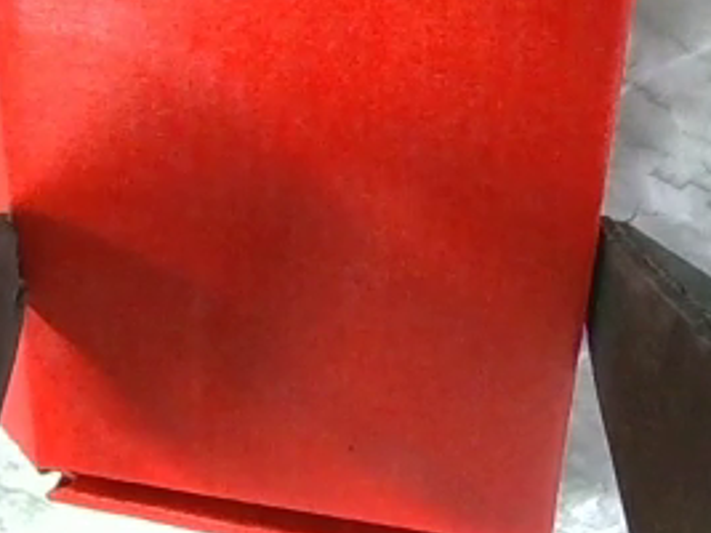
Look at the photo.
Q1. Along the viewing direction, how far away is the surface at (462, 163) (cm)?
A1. Its depth is about 12.7 cm.

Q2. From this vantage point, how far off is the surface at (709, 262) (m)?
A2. That's 0.161 m.

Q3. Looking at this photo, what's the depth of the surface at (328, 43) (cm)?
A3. 12.2 cm from the camera.

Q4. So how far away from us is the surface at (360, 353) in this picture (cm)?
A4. Maybe 14.3 cm.

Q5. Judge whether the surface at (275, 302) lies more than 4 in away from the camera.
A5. yes

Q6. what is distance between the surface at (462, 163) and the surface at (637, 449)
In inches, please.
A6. It's about 1.5 in.

